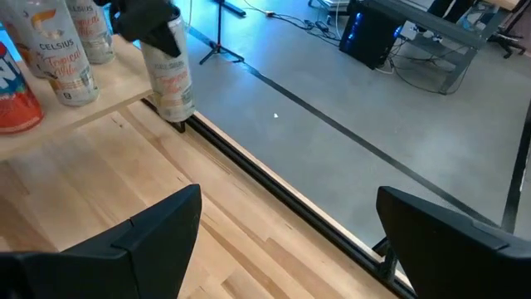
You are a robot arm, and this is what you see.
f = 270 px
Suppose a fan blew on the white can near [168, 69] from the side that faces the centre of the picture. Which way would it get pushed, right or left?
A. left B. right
A
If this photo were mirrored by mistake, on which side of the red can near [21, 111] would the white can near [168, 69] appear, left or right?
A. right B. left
B
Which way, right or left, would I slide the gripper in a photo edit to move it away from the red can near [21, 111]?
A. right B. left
A
